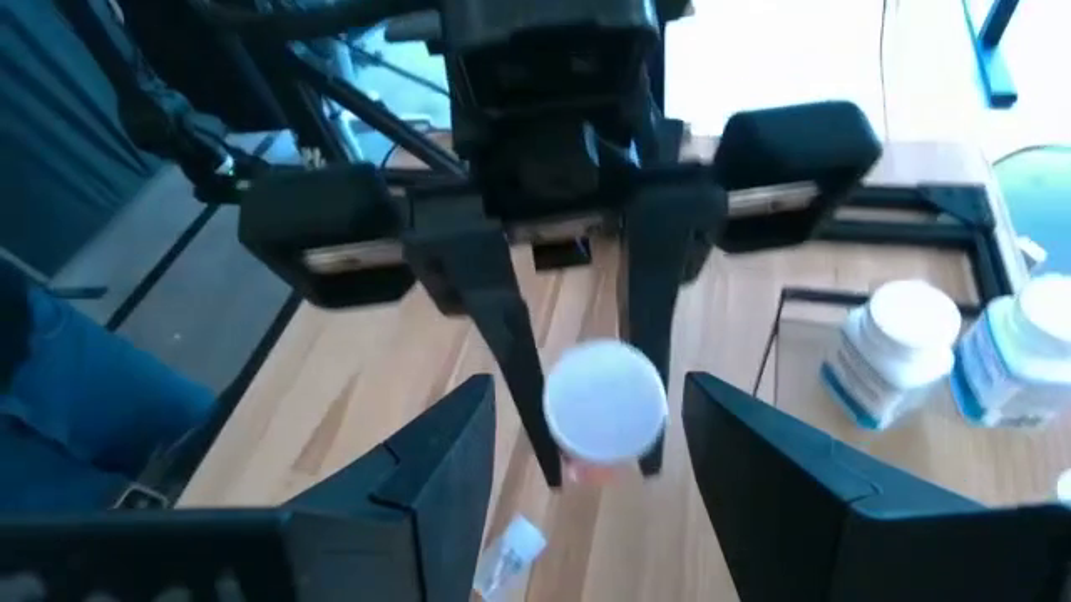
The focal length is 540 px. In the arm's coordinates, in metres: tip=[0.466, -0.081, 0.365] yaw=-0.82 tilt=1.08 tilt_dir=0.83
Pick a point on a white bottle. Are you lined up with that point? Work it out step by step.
White bottle: pixel (1013, 352)
Going straight down, the gripper lands at: (599, 407)
Error right in the image ≈ 0.200 m
Error up in the image ≈ 0.096 m
Image right, in the arm's axes = (cos(yaw), sin(yaw)) = (cos(-0.82), sin(-0.82)) = (0.682, -0.731)
Image up, in the arm's axes = (-sin(yaw), cos(yaw)) = (0.731, 0.682)
Move = error right * image right + error up * image up = 0.200 * (0.682, -0.731) + 0.096 * (0.731, 0.682) = (0.207, -0.081) m
New position = tip + move = (0.466, -0.081) + (0.207, -0.081) = (0.673, -0.162) m
Length of the move = sqrt(0.207^2 + (-0.081)^2) = 0.222 m
Lined up (within 0.02 m)? 0.222 >= 0.02, so no
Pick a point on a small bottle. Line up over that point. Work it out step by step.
Small bottle: pixel (891, 357)
Going straight down, the gripper lands at: (599, 407)
Error right in the image ≈ 0.144 m
Error up in the image ≈ 0.099 m
Image right, in the arm's axes = (cos(yaw), sin(yaw)) = (cos(-0.82), sin(-0.82)) = (0.682, -0.731)
Image up, in the arm's axes = (-sin(yaw), cos(yaw)) = (0.731, 0.682)
Move = error right * image right + error up * image up = 0.144 * (0.682, -0.731) + 0.099 * (0.731, 0.682) = (0.171, -0.038) m
New position = tip + move = (0.466, -0.081) + (0.171, -0.038) = (0.637, -0.119) m
Length of the move = sqrt(0.171^2 + (-0.038)^2) = 0.175 m
Already lined up (within 0.02 m)? 0.175 >= 0.02, so no
